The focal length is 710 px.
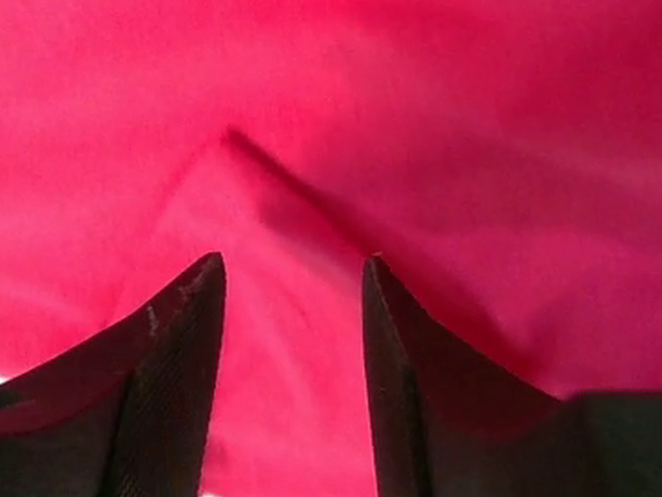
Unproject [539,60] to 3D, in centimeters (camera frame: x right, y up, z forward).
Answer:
(3.9, 3.5, 13.1)

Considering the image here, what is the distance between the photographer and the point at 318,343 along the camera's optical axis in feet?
0.628

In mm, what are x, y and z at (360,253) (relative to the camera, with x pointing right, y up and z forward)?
(7, -1, 170)

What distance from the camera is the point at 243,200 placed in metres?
0.169

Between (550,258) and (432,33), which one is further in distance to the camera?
(550,258)

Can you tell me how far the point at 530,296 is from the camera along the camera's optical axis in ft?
0.542

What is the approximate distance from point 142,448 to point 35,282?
0.453ft

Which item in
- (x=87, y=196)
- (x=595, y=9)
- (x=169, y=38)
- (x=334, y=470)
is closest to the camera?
(x=595, y=9)

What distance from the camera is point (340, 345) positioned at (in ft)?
0.625

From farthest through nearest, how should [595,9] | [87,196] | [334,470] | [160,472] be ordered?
[334,470] → [87,196] → [595,9] → [160,472]

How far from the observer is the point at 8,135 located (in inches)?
6.99

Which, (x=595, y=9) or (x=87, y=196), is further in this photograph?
(x=87, y=196)

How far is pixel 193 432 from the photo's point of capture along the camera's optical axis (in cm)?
12.1

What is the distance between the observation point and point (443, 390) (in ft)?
0.268

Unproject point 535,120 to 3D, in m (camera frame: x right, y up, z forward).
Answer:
(0.040, 0.025, 0.139)

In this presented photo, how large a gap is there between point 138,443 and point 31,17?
0.369 feet

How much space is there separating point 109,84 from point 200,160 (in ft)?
0.089

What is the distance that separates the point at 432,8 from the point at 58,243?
12.3 cm

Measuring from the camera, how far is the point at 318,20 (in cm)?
13.8

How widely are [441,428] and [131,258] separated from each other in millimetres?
141

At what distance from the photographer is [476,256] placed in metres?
0.163

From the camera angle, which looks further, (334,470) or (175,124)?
(334,470)

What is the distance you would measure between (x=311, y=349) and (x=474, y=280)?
0.050 m
